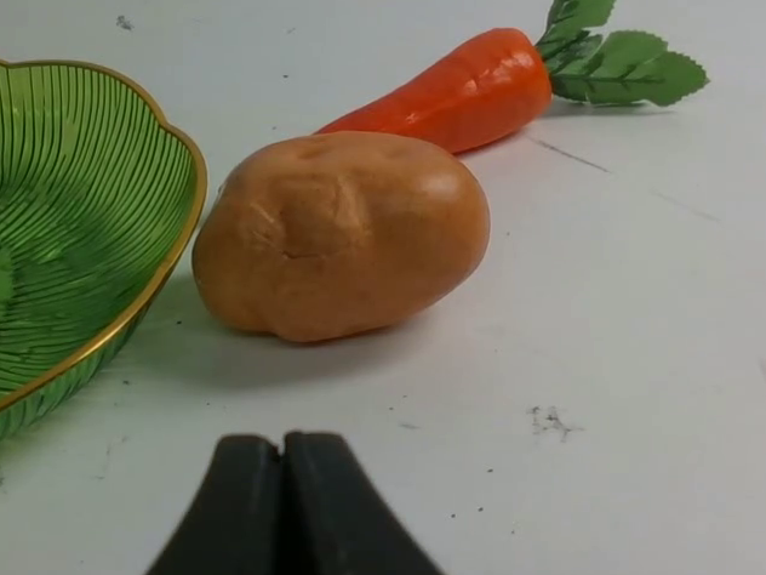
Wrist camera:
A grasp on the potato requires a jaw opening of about 2.5 in.
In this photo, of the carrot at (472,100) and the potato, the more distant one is the carrot.
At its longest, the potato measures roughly 3.6 in.
